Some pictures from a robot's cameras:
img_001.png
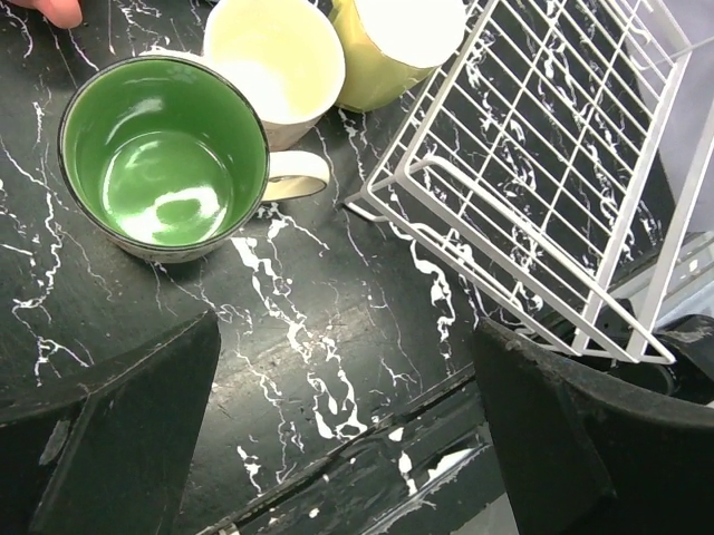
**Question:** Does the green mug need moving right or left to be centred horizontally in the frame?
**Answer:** Right

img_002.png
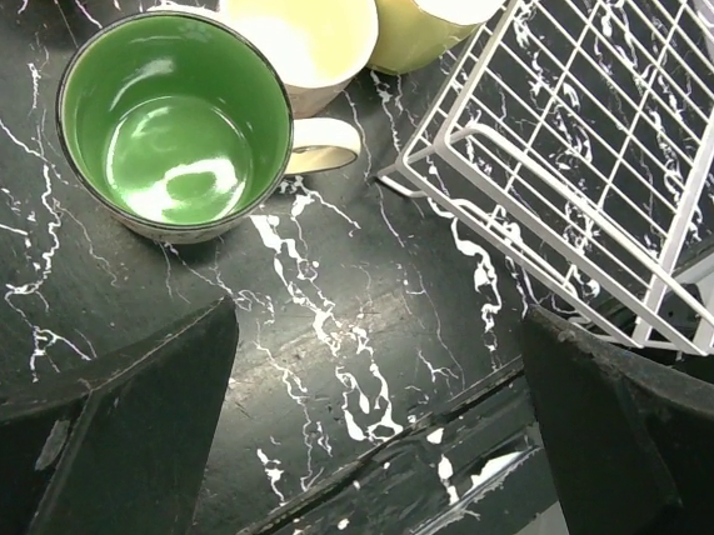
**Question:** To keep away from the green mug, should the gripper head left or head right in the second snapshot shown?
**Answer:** Right

